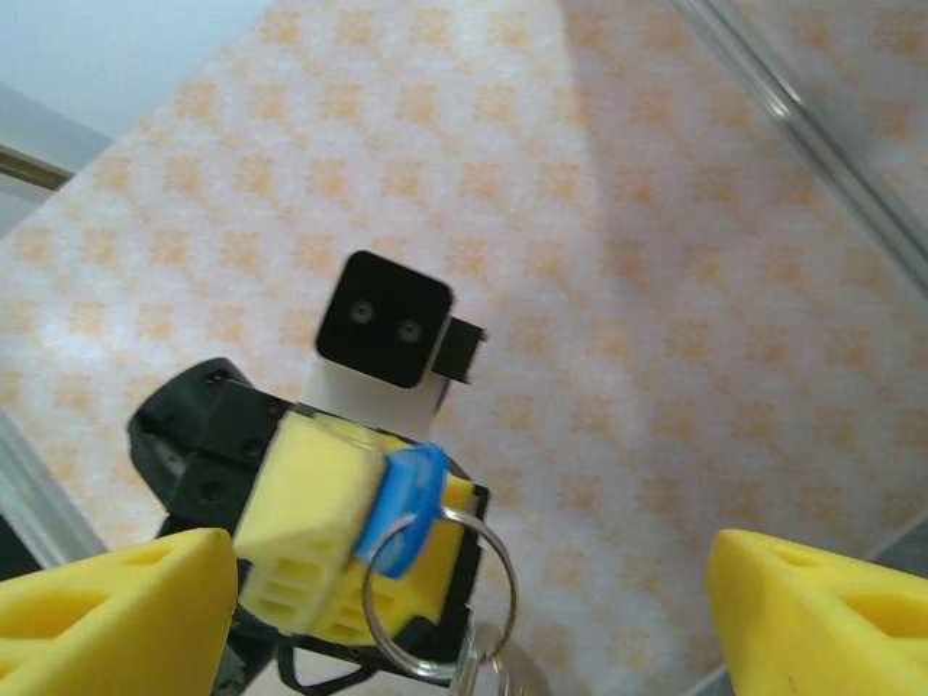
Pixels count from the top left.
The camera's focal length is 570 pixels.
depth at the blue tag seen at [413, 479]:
3.7 inches
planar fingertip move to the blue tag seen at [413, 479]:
0.4 inches left, 0.5 inches up
